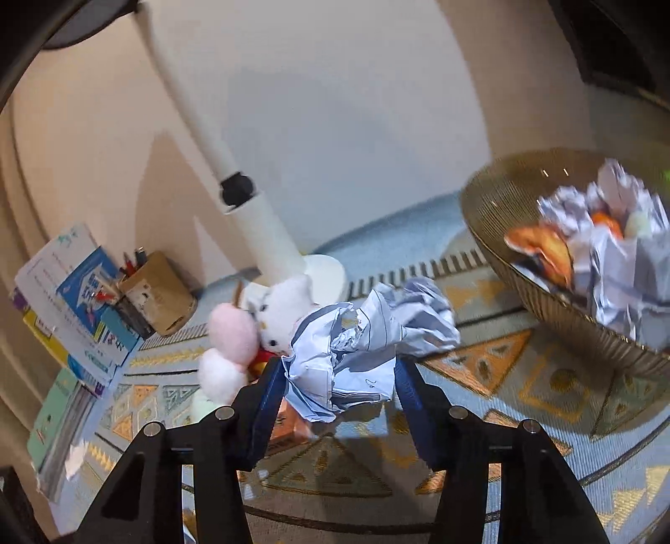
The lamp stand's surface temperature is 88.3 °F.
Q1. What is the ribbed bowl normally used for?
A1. Holding food or small items

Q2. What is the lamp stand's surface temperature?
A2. The lamp stand's surface temperature is 88.3 °F.

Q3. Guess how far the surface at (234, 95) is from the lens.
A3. ~0.215 m.

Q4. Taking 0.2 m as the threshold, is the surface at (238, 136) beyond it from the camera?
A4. Yes.

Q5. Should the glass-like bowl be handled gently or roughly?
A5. Gently

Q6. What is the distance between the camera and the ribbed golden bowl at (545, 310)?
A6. ~0.086 m.

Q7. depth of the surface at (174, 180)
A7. ~0.288 m.

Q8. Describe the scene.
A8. A black two-fingered gripper is at crumpled paper above a table with a patterned cloth. A ribbed golden bowl with more crumpled paper and some orange items sits on the right. Plush toys, a white lamp stand, a brown pen holder and some books or papers are to the left and behind.

